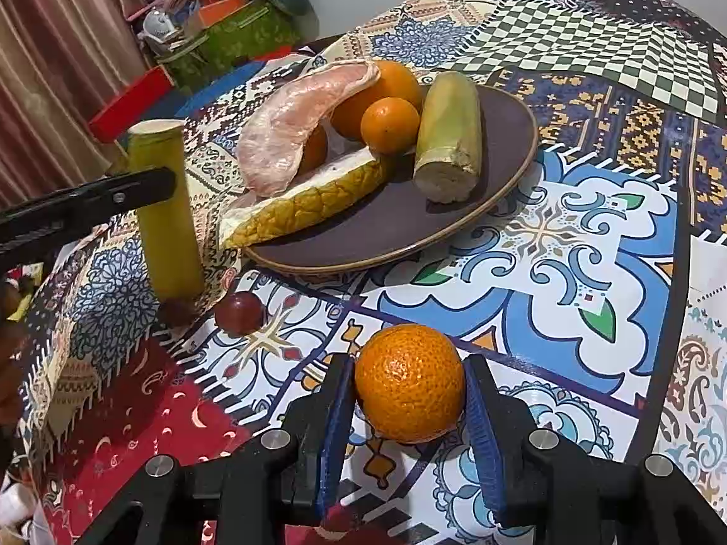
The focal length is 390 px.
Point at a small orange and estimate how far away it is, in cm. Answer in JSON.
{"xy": [410, 378], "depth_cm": 10.2}
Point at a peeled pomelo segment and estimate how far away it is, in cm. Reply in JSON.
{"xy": [277, 131], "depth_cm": 20.2}
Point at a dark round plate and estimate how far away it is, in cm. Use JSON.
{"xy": [392, 222], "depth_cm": 20.5}
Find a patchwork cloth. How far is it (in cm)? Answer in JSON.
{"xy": [644, 290], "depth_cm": 14.0}
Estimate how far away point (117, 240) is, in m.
0.266
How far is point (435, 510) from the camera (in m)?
0.110
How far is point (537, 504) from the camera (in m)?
0.062
